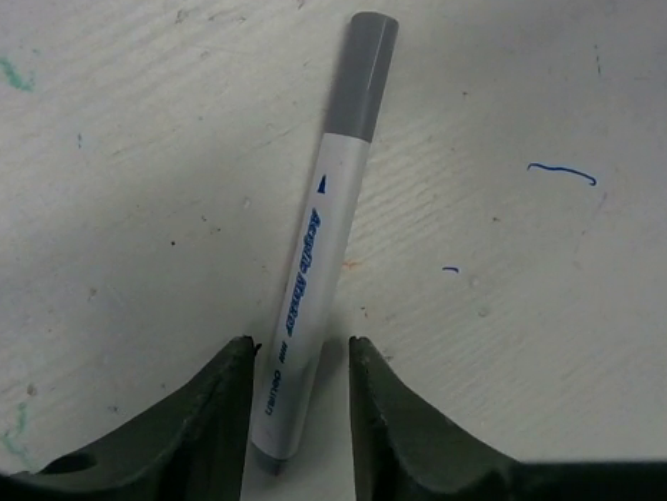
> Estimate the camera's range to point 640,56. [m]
0.163 m.
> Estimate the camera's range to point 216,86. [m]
0.138 m.
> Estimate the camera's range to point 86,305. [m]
0.140 m.
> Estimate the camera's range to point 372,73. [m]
0.140 m.
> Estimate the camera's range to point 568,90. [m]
0.160 m.
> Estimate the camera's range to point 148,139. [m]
0.137 m.
